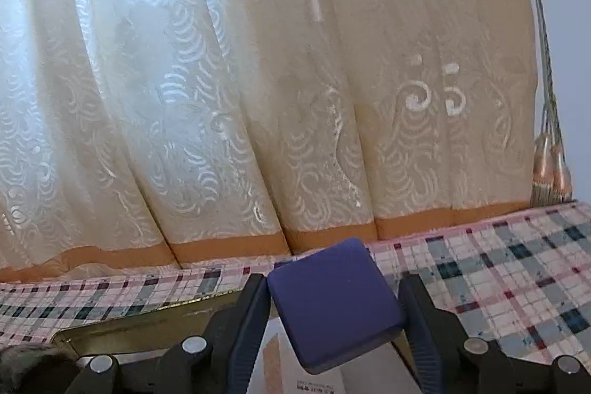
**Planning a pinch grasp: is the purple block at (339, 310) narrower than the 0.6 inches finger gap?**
No

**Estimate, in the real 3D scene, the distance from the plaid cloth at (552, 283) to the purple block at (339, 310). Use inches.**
10 inches

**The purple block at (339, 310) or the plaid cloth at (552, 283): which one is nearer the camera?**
The purple block

